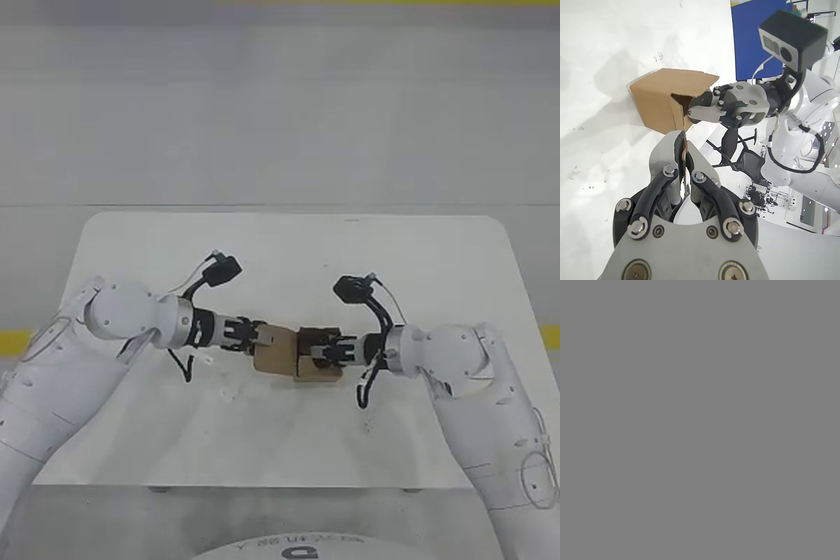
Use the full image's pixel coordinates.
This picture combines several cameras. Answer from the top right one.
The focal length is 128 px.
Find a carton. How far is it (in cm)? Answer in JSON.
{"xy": [654, 105], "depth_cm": 18.7}
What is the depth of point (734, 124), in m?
0.18
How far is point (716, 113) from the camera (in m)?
0.18
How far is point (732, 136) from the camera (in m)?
1.51
